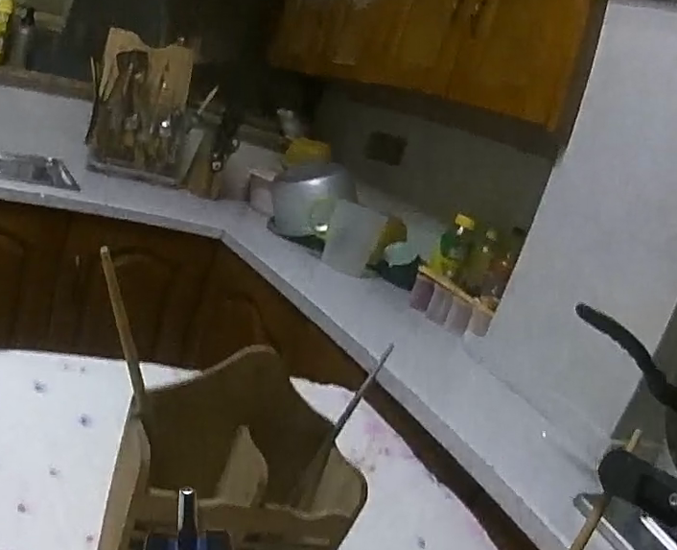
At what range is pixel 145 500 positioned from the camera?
0.287 m

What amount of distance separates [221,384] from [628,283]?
798 mm

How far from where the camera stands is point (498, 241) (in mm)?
1407

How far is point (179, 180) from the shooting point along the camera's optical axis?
1746 mm

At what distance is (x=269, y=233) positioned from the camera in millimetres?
1564

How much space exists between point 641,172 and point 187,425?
89.6cm

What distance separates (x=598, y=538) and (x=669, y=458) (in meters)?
0.467

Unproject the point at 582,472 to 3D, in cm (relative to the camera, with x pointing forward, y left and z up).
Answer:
(80.0, -37.9, -26.5)

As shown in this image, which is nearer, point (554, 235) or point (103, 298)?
point (554, 235)

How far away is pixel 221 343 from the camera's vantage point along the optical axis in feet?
4.317

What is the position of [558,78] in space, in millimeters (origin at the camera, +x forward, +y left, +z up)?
(1032, -431, 381)

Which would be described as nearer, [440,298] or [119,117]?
[440,298]

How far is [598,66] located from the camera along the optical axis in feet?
3.333

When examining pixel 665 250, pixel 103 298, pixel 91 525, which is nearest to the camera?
pixel 91 525

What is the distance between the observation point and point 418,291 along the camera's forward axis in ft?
4.352

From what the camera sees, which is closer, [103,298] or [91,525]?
[91,525]

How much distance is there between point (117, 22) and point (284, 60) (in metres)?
0.551

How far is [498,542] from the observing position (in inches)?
24.47

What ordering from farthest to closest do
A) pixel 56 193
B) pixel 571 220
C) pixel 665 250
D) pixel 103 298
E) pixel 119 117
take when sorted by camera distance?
pixel 119 117 → pixel 103 298 → pixel 56 193 → pixel 571 220 → pixel 665 250

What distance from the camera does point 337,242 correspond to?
1.402 m

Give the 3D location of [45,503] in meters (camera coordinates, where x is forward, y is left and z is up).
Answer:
(0.386, 0.220, -0.171)

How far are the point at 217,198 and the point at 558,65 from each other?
1.130 meters

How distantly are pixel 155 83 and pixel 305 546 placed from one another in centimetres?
149.0
